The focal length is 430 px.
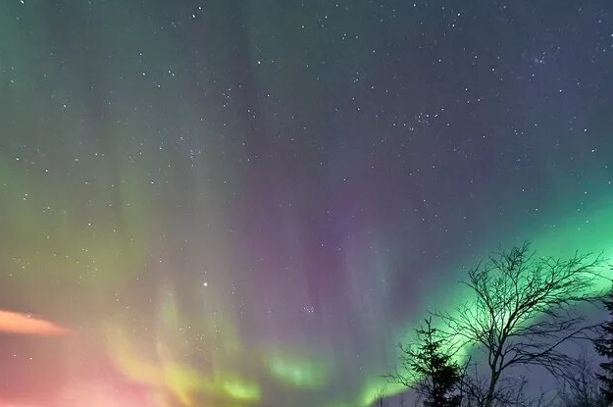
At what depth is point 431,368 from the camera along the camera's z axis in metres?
20.3

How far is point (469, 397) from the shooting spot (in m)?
17.1

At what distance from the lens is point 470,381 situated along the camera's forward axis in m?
16.9

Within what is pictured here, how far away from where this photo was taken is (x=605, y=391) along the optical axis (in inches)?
1003
